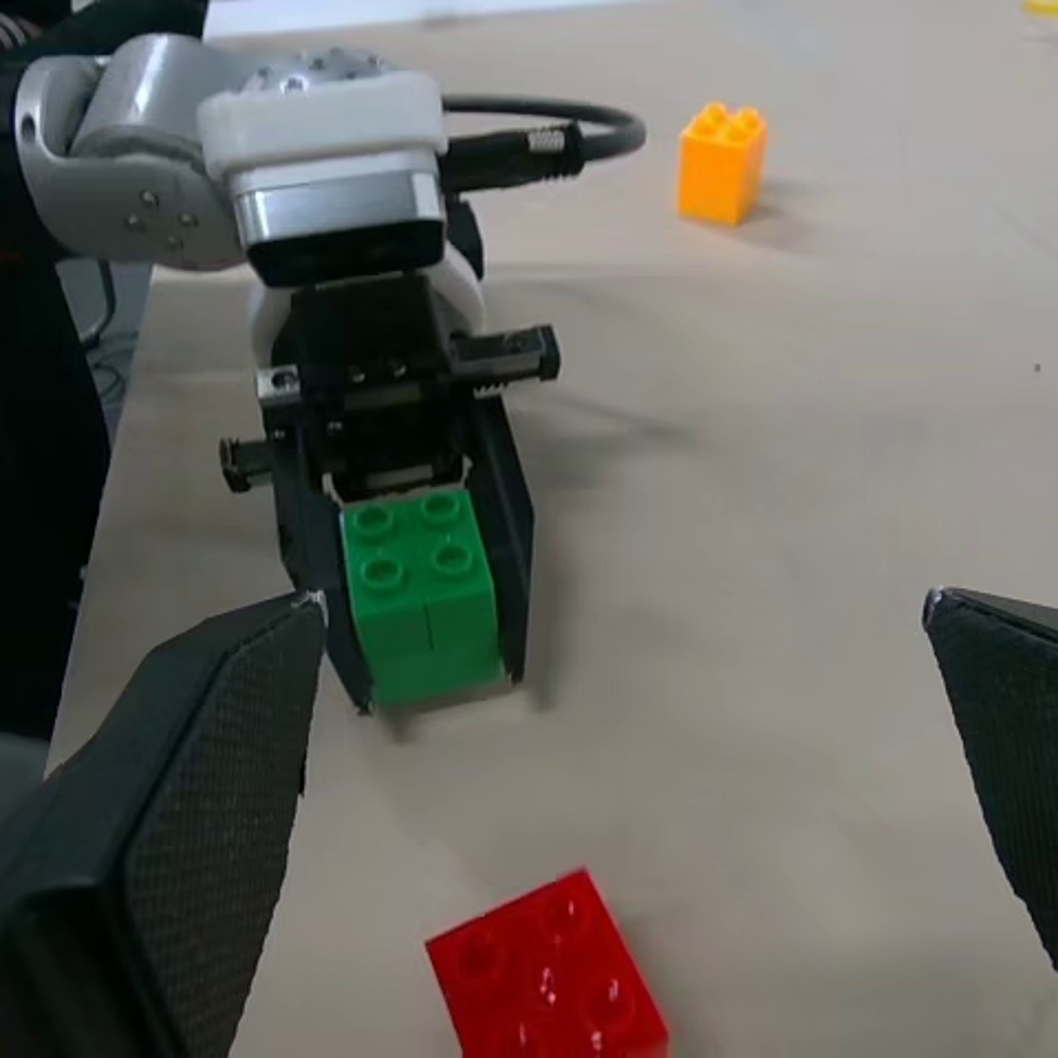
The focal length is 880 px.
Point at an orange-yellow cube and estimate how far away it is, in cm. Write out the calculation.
Position in the image: (724, 142)
Edges: (712, 219), (728, 110)
Size in the image = √((728 − 712)² + (219 − 110)²) = 110 px
Physical size ≈ 4.8 cm
Depth = focal length × physical size ÷ size in the image = 880 × 4.8 ÷ 110 = 38.4 cm
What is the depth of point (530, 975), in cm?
13.8
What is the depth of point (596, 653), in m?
0.22
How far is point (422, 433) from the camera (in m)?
0.22
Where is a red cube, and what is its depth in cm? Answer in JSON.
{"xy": [538, 975], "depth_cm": 13.8}
